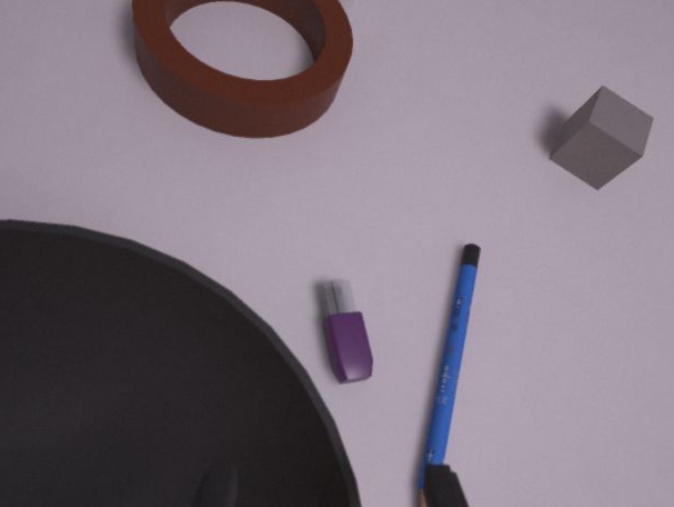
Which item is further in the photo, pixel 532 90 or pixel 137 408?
pixel 532 90

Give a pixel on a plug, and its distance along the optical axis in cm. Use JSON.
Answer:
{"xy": [345, 334], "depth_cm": 20.7}

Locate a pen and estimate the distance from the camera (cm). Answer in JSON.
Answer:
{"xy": [450, 369], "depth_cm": 21.7}

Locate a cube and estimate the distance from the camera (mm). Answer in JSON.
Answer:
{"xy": [602, 138], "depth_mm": 275}

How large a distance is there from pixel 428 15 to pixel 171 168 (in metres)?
0.194

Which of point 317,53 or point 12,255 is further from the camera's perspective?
point 317,53

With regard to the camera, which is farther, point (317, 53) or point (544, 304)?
point (317, 53)

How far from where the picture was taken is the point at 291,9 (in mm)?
281

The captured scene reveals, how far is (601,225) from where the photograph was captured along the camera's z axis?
11.39 inches

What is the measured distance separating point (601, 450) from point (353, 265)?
0.135 m

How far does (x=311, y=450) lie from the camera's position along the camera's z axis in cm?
15.3

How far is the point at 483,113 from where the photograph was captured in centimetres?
30.1

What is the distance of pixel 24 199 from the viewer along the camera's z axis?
0.206 meters

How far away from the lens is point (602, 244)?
0.283 metres

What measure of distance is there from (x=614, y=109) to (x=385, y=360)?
0.187m

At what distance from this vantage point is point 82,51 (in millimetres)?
243

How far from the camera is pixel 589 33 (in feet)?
1.200

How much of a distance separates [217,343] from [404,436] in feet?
0.292

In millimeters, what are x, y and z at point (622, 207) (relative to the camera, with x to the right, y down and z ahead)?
(162, -26, 300)

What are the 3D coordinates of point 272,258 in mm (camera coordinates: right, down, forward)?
(-28, 2, 225)
